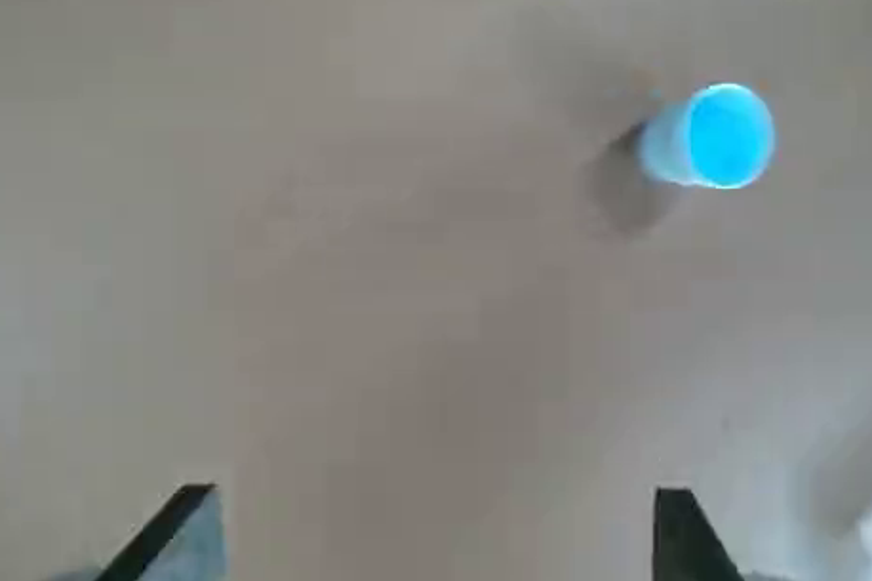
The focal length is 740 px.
(1) 5 cm of clearance, enough for the blue cup? Return a boolean.
Solution: false
